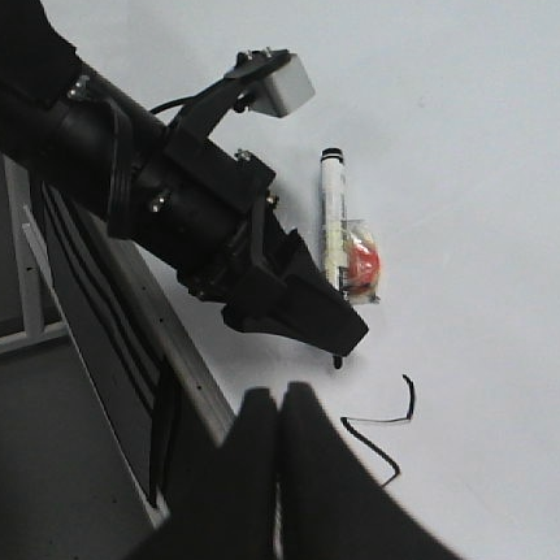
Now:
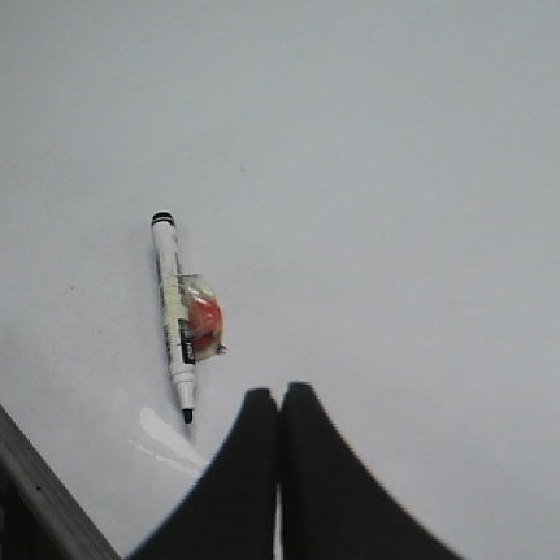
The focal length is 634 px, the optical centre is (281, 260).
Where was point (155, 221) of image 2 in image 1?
[324, 157]
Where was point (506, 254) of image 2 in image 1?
out of view
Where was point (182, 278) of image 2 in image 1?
[346, 223]
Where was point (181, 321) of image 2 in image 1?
[340, 268]
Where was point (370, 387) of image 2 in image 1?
[524, 376]
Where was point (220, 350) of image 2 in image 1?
[374, 300]
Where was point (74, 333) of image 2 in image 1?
hidden
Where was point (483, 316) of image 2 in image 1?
out of view
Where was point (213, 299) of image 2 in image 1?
[374, 247]
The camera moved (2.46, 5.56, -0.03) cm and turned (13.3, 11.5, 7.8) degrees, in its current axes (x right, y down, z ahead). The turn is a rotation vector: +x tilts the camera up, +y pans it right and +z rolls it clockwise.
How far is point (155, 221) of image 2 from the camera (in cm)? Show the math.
Same point in image 1: (324, 157)
Lens distortion: small
Without the rotation = (324, 157) rotated by (-13.3, -11.5, -7.8) degrees = (192, 309)
Disparity in y = 309 - 221 = 88 px
Pixels from centre = 309 - 260 = 49 px
Depth = (focal length · move down - pixels from centre · move ahead) / disparity = (634 · 5.56 - 49 · (-0.03)) / 88 = (3525.04 - (-1.47)) / 88 = 3526.51 / 88 = 40.1 cm
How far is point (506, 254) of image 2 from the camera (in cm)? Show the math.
Same point in image 1: out of view, so can't triangulate
Depth ≈ 32.4 cm
